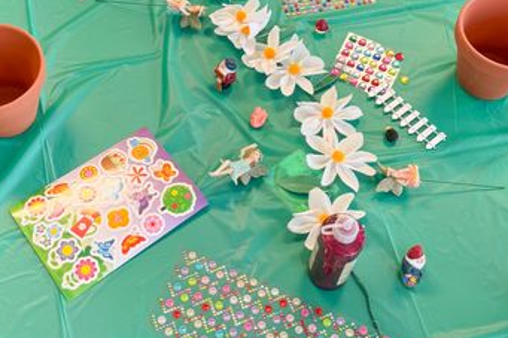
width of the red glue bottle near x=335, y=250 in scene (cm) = 4.1
